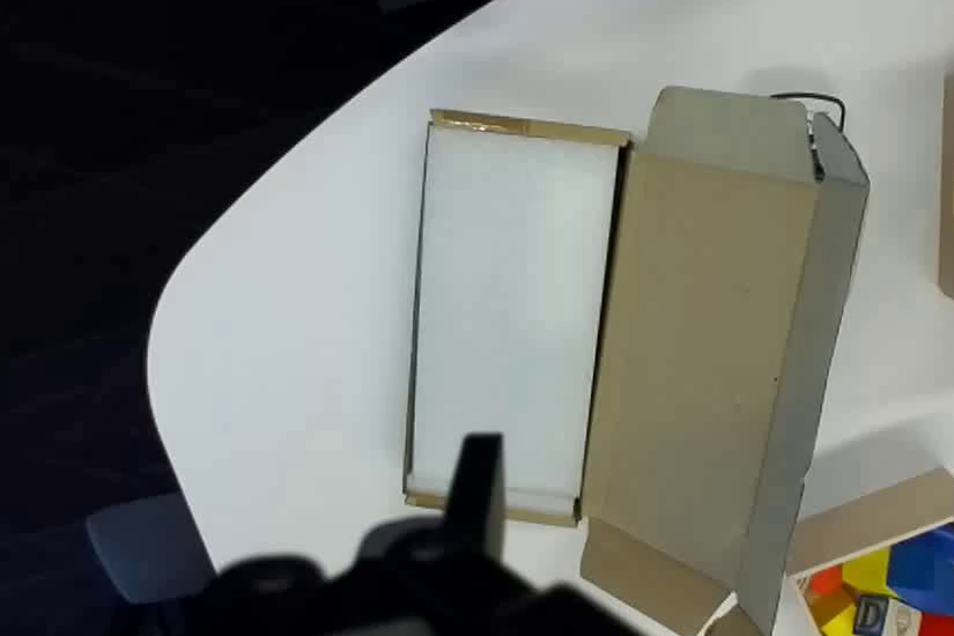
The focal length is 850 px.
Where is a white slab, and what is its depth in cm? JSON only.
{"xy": [518, 308], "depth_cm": 54.1}
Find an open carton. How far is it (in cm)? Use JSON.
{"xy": [697, 345], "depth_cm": 48.7}
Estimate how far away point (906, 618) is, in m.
0.577
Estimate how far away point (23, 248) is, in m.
1.394
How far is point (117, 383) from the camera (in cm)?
146.0
